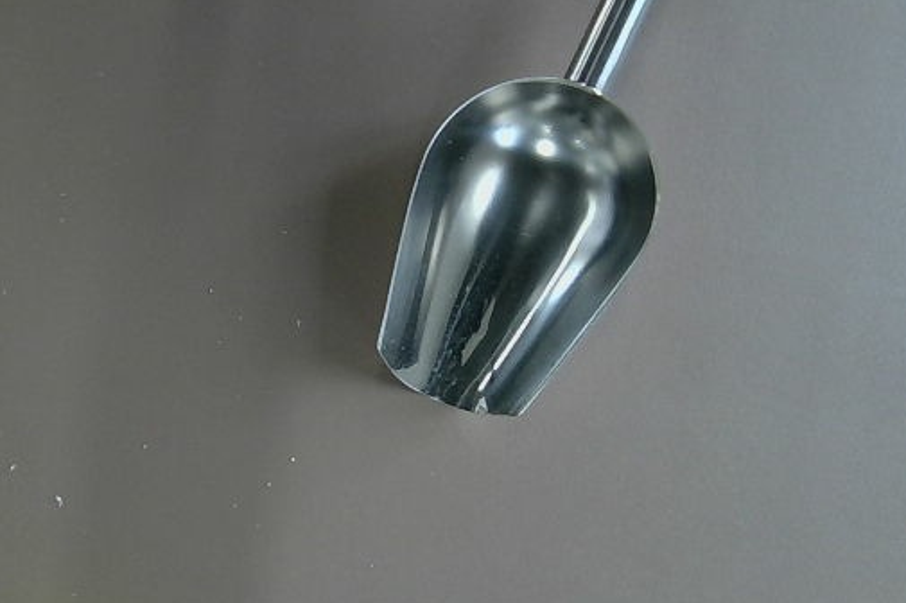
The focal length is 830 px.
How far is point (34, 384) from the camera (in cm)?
39.3
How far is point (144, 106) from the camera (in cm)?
38.6
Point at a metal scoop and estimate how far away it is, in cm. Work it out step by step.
Location: (535, 196)
Endpoints: (464, 103), (652, 165)
Size in the image = √((652 − 464)² + (165 − 103)²) = 198 px
Physical size ≈ 7.9 cm
Distance from the camera = focal length × physical size / size in the image = 830 × 7.9 / 198 = 33.1 cm
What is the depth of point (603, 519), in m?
0.380
